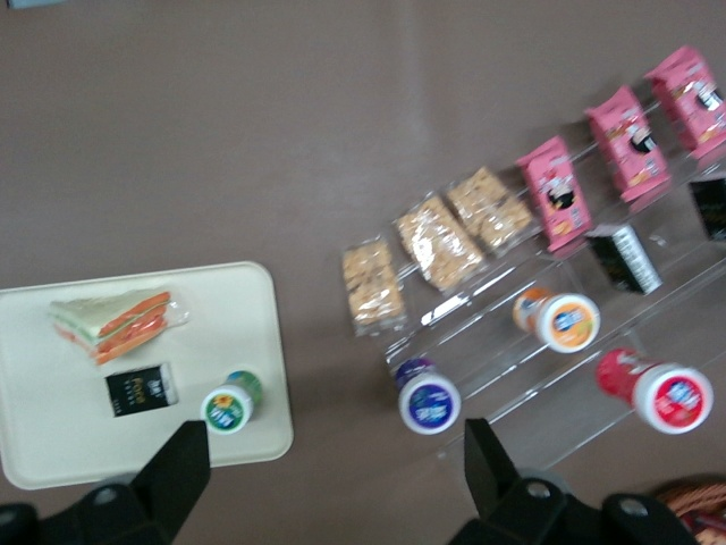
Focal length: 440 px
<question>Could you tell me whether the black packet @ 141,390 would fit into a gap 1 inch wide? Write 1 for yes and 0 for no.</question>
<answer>0</answer>
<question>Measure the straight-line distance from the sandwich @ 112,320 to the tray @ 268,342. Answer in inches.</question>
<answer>7 inches</answer>
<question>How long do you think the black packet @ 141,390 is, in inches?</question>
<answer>3 inches</answer>
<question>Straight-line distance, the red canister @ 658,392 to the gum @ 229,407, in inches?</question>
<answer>16 inches</answer>
